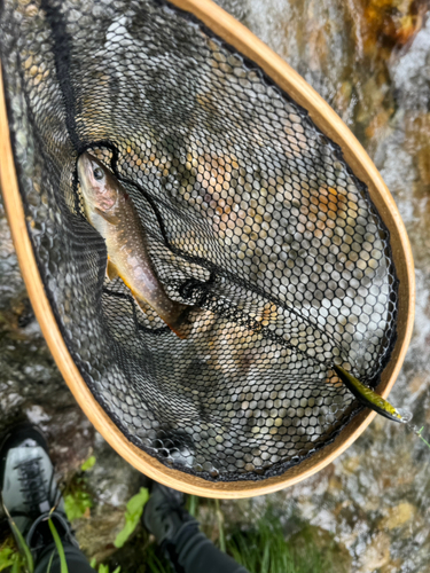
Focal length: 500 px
Along the camera's viewing axis, the fish at (125,243) is 46.8 centimetres out.
Along the camera's viewing axis, the spot at (208,398) is 43.0 centimetres out.
Along the camera's viewing axis, the spot at (423,276) is 54.5 centimetres out.
Along the camera's viewing axis, the spot at (241,401) is 42.5 centimetres out.
Along the camera's viewing axis, the spot at (48,320) is 28.3 centimetres out.
The distance from the spot at (208,398) to the fish at (125,243) is 16.3 centimetres.
Measured point to point, the spot at (423,276) and the spot at (48,320) are 41.8 centimetres apart.
